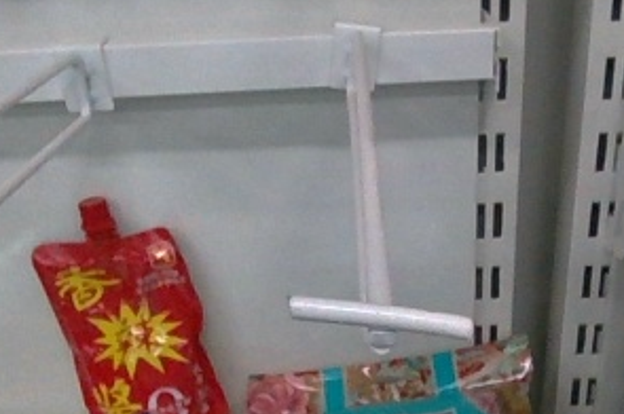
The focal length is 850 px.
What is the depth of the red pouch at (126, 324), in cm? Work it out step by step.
Physical size ≈ 9.0 cm
Edge pixels: (69, 345), (200, 297)
Apparent size = √((200 − 69)² + (345 − 297)²) = 140 px
Distance from the camera = focal length × physical size ÷ apparent size = 850 × 9.0 ÷ 140 = 54.6 cm
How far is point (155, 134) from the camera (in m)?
0.503
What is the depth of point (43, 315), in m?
0.558
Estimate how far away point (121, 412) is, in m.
0.564
